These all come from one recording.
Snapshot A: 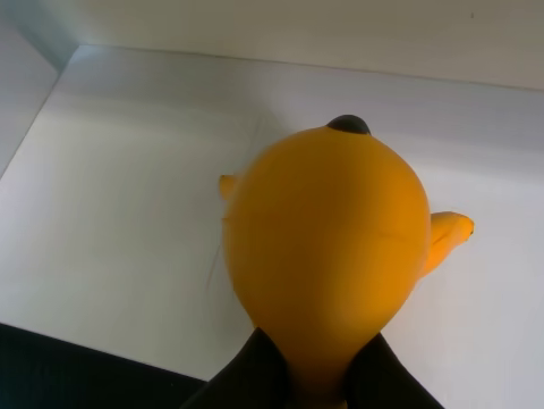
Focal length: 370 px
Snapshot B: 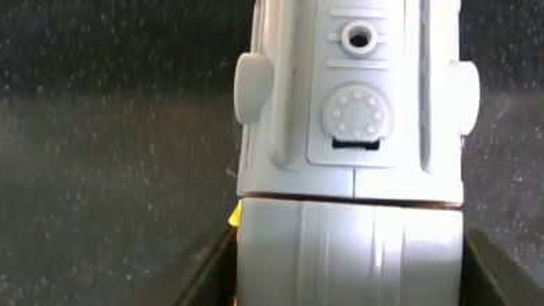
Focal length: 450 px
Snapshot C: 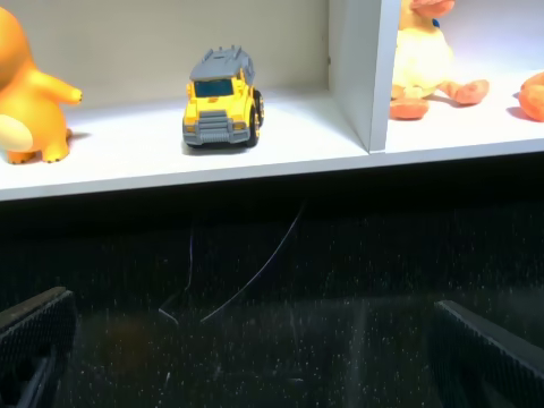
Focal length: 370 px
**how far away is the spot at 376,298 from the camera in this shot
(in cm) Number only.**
29.1

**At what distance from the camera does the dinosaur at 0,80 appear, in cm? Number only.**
27.8

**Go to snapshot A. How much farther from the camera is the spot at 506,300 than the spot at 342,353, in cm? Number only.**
9.4

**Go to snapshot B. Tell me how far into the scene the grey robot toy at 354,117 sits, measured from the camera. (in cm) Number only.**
8.0

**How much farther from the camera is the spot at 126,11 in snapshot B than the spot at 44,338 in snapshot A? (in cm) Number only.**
6.4

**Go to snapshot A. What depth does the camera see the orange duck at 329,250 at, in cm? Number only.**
6.9

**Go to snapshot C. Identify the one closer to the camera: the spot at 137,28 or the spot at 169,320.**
spot at 169,320

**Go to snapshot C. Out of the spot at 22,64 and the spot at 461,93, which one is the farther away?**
spot at 461,93

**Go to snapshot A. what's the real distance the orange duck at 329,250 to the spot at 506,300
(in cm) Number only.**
14.4

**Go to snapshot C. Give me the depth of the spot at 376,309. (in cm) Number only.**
28.1

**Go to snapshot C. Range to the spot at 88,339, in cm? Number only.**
26.9

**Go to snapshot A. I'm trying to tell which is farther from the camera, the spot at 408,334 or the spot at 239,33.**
spot at 239,33

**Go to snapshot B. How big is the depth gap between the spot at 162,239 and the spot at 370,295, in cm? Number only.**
15.8

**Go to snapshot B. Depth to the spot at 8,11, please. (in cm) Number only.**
27.9

